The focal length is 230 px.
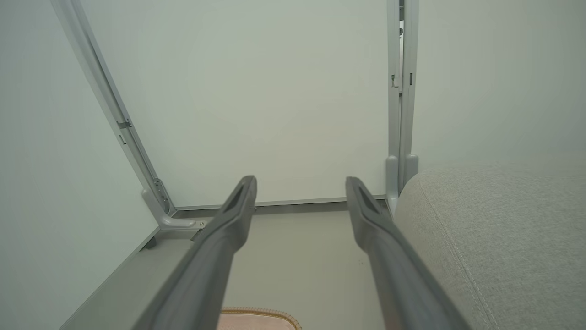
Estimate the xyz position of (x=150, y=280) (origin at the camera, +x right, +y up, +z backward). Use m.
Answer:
(-0.502, -0.413, -0.780)

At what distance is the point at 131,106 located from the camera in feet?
2.769

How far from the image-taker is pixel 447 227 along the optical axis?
1.080 ft

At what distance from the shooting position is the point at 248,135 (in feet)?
2.714

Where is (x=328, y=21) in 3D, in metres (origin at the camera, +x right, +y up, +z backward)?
(0.103, 0.410, -0.637)

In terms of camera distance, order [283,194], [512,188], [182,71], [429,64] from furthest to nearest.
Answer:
[283,194] > [182,71] > [429,64] > [512,188]

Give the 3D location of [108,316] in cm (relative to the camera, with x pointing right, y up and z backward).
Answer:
(-58.4, -48.3, -67.7)

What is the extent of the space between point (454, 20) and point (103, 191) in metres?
1.162

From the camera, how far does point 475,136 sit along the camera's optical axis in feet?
2.301

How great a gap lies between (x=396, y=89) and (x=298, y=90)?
1.000 ft

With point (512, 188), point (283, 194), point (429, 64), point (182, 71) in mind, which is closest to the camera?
point (512, 188)

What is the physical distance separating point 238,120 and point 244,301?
0.581 metres

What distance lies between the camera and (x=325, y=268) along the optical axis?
27.17 inches

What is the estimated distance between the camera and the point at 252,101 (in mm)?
771

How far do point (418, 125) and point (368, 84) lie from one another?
21.3 cm

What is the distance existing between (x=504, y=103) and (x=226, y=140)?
912 mm

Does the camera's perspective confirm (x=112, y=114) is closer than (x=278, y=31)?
No

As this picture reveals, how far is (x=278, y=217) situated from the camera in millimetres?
966

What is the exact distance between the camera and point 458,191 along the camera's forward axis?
37.4 centimetres

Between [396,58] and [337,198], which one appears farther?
[337,198]

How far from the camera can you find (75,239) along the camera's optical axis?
61.6cm

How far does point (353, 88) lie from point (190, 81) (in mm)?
551
